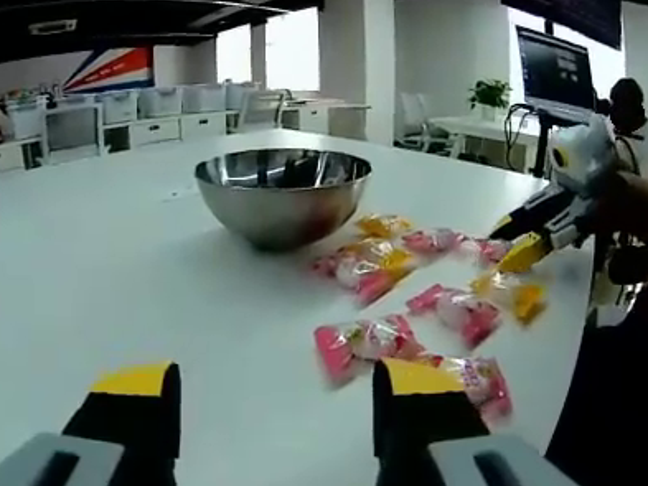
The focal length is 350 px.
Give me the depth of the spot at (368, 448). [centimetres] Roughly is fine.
Approximately 17 cm.
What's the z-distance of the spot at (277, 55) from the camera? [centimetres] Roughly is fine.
About 528 cm from the camera.
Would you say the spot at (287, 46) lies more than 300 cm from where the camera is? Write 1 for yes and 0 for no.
1
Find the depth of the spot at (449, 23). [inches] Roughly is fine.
The depth is 158 in.
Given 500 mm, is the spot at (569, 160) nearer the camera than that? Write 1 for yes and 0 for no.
1
